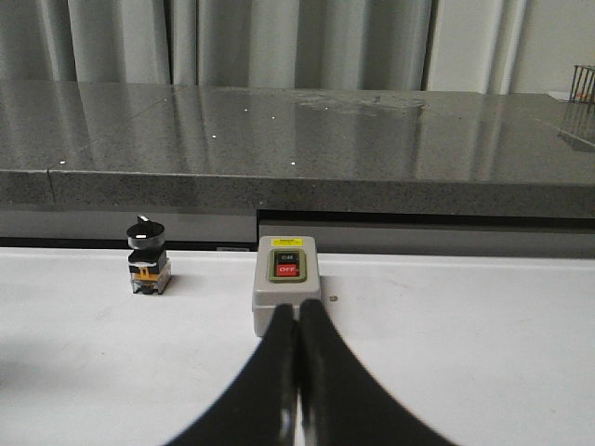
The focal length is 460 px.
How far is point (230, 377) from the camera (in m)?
0.356
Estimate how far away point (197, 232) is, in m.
0.536
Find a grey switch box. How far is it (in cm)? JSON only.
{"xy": [285, 276], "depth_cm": 39.3}
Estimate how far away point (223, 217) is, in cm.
52.7
